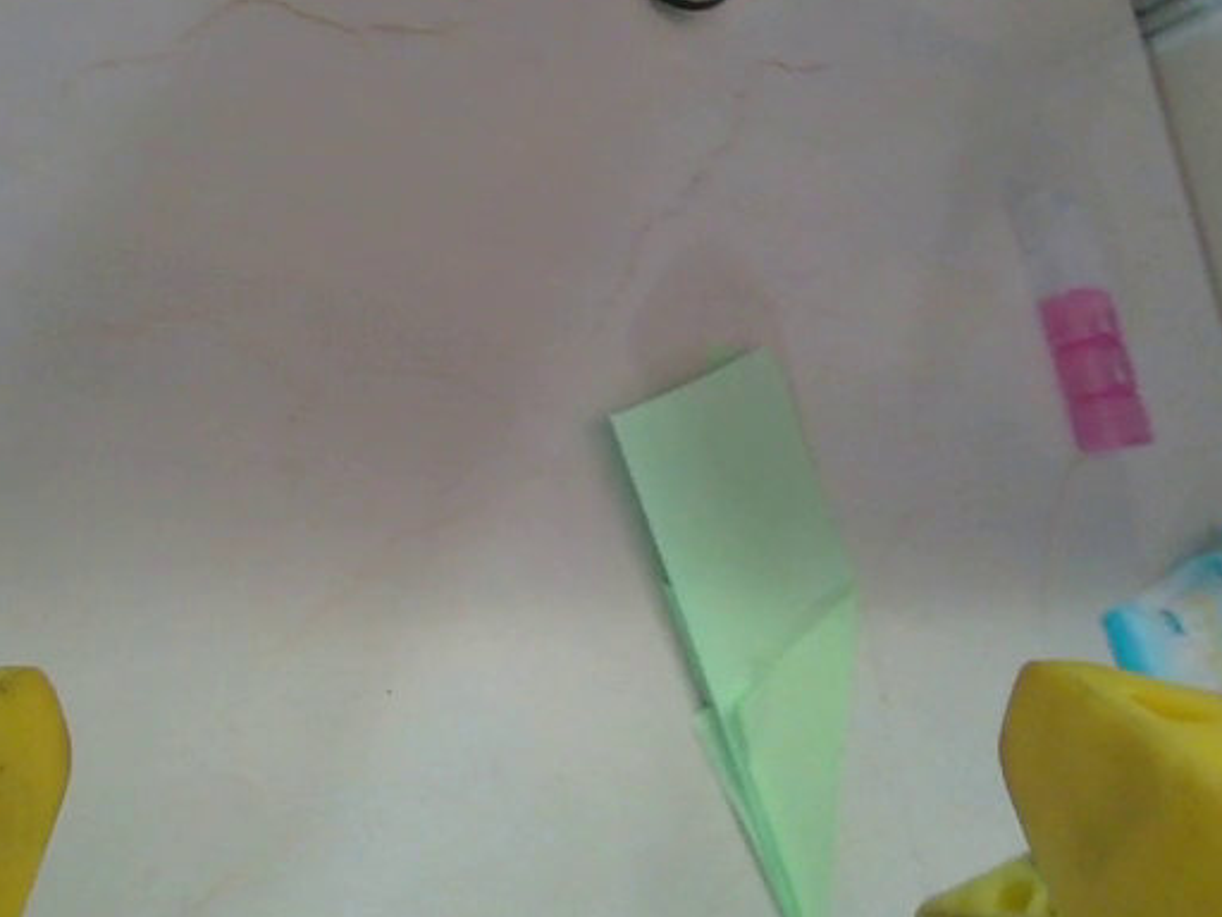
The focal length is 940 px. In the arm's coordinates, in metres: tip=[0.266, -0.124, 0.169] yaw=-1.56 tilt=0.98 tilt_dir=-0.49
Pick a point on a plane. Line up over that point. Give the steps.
Plane: pixel (743, 605)
Going straight down, the gripper lands at: (141, 722)
Offset right in the picture ≈ 0.198 m
Offset up in the picture ≈ 0.037 m
Picture right, in the arm's axes = (cos(yaw), sin(yaw)) = (cos(-1.56), sin(-1.56)) = (0.011, -1.000)
Picture up, in the arm's axes = (-sin(yaw), cos(yaw)) = (1.000, 0.011)
Move = offset right × picture right + offset up × picture up = 0.198 × (0.011, -1.000) + 0.037 × (1.000, 0.011) = (0.039, -0.198) m
Target = tip + move = (0.266, -0.124) + (0.039, -0.198) = (0.305, -0.322) m
Distance to move = √(0.039² + (-0.198)²) = 0.202 m
Lined up to begin with (within 0.02 m)? 0.202 ≥ 0.02, so no
